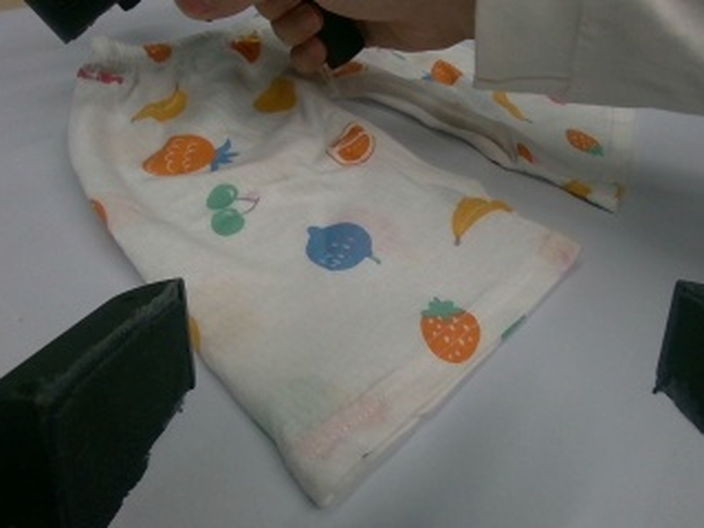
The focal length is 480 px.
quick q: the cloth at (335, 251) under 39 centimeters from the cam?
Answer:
yes
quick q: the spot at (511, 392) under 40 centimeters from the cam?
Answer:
yes
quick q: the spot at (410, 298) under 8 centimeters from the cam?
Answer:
no
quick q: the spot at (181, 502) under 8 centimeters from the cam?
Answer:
no
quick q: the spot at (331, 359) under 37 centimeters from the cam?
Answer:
yes
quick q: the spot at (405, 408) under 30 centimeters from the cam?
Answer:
yes
